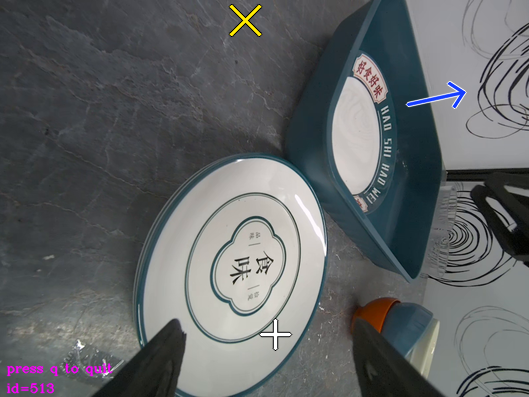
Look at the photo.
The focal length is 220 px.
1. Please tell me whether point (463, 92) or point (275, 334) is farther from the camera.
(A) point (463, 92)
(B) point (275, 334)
A
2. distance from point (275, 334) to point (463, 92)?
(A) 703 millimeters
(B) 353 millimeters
A
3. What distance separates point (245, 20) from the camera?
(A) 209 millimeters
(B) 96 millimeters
A
